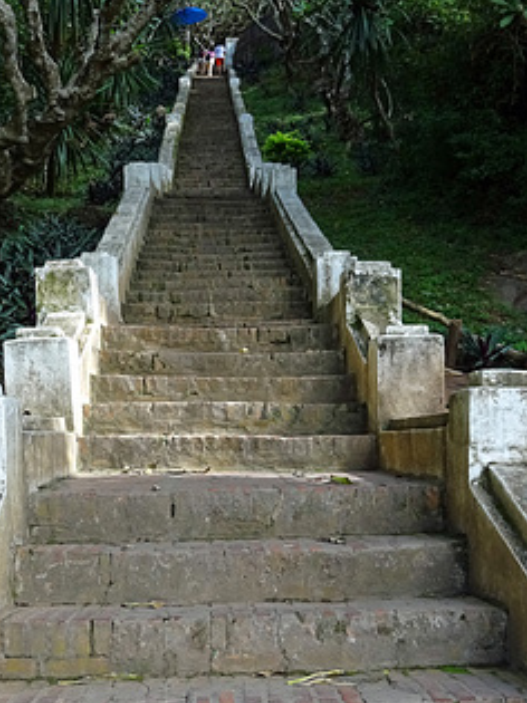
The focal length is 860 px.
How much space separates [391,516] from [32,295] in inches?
180

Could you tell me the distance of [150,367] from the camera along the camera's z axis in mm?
5468

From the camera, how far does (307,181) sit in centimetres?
1430

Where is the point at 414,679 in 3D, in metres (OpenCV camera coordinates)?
(0.50, 1.09, 2.84)

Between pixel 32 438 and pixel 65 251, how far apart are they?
4751 millimetres

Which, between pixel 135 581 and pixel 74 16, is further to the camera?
pixel 74 16

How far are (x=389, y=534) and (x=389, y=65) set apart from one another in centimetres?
1113

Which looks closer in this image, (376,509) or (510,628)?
(510,628)

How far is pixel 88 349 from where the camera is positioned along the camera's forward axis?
5027 millimetres

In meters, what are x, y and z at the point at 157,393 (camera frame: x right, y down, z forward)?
(-0.63, 0.26, 5.10)

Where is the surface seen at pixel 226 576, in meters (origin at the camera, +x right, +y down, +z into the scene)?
(-0.14, 0.86, 3.25)

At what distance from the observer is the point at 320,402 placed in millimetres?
5018

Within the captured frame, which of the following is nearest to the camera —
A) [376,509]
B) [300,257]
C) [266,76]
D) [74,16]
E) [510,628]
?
[510,628]

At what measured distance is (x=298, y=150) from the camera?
49.7ft

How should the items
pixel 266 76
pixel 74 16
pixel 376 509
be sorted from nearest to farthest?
pixel 376 509
pixel 74 16
pixel 266 76

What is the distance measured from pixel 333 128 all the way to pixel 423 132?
6.17 metres

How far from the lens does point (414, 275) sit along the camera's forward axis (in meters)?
9.74

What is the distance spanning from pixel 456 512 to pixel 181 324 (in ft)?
11.1

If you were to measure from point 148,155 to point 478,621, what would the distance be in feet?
41.5

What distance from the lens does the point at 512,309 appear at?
9226 millimetres

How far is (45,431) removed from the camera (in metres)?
3.91

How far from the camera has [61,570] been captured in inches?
128

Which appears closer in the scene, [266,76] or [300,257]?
[300,257]
